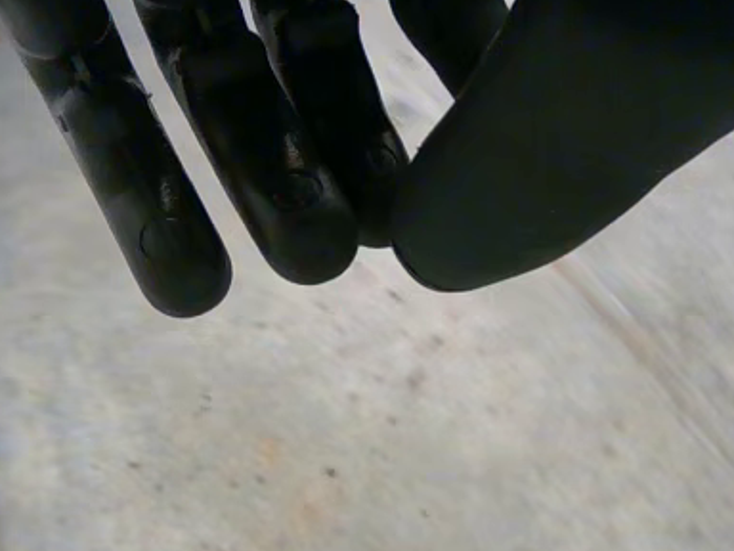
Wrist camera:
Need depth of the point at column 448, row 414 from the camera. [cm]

61.7 centimeters

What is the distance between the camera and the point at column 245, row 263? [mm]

750 millimeters

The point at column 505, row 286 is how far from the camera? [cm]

66.5 centimeters

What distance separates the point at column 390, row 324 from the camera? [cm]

67.5 centimeters

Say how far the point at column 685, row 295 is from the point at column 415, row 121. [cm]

33.9 centimeters

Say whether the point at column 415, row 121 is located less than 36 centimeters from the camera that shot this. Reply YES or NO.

NO

